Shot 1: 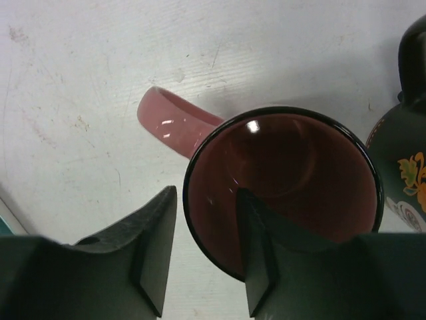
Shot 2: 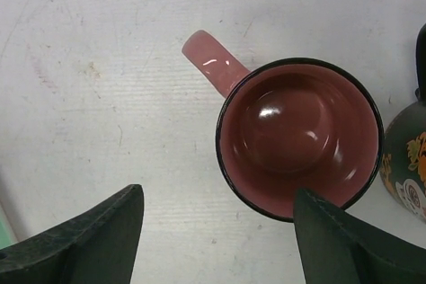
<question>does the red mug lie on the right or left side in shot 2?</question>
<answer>right</answer>
